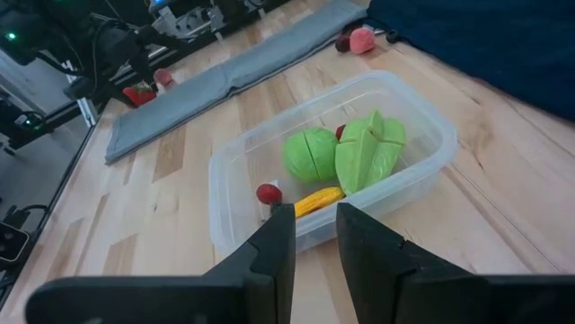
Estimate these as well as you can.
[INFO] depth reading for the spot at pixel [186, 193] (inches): 13.1
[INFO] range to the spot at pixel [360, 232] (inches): 3.2
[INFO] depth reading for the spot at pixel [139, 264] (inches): 11.3
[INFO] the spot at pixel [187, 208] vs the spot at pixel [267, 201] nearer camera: spot at pixel [267, 201]
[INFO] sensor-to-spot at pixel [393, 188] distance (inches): 6.9
